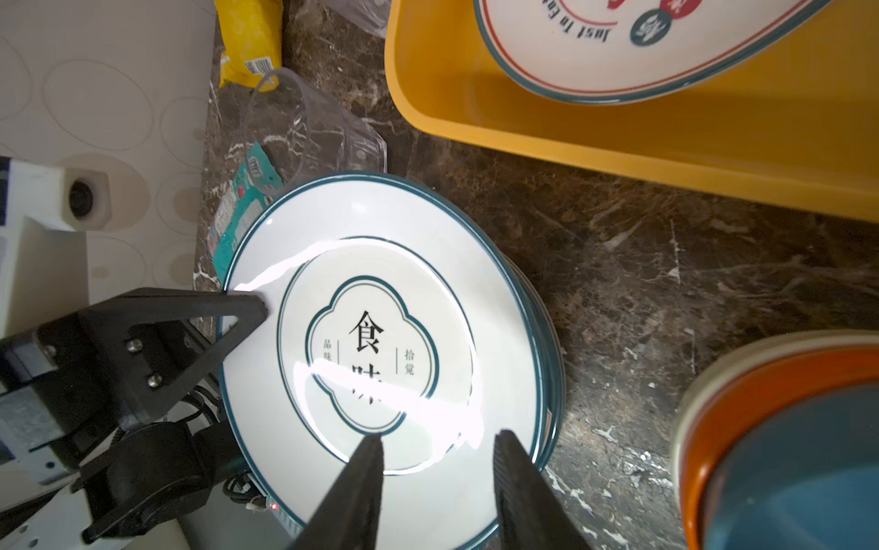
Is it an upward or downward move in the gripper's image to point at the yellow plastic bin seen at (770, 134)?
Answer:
up
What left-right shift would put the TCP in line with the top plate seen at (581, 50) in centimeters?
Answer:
right 8.7
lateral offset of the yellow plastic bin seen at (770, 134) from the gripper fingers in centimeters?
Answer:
right 16.4
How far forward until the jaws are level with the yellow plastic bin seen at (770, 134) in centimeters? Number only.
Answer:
10.0
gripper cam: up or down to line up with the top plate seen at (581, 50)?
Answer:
up
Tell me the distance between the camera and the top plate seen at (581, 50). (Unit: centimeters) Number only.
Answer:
18.3
